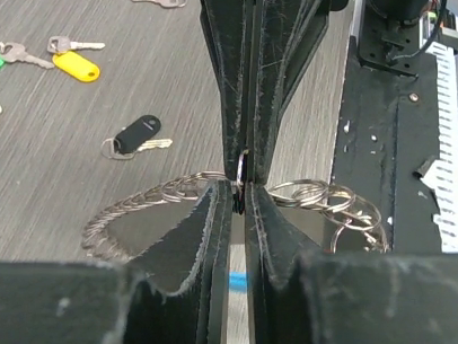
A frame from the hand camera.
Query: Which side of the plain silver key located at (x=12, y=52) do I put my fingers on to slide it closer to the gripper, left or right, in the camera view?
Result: left
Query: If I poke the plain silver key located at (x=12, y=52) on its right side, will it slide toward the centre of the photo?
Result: no
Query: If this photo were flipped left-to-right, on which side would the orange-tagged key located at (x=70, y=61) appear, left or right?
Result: right
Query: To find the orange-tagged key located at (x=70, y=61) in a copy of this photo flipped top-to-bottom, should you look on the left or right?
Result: left
